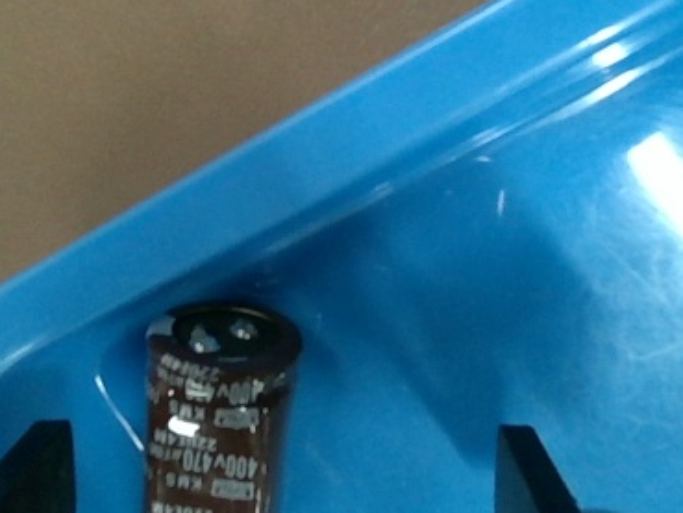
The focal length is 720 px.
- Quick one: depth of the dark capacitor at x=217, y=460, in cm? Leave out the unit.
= 13.2
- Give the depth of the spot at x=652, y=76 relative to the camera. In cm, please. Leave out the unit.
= 12.6
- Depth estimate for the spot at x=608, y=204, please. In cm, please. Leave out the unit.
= 13.4
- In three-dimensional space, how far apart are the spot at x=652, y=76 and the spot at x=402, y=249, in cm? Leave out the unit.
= 5.5
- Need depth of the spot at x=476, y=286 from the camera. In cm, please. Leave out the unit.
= 14.3
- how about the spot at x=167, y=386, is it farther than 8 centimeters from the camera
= Yep
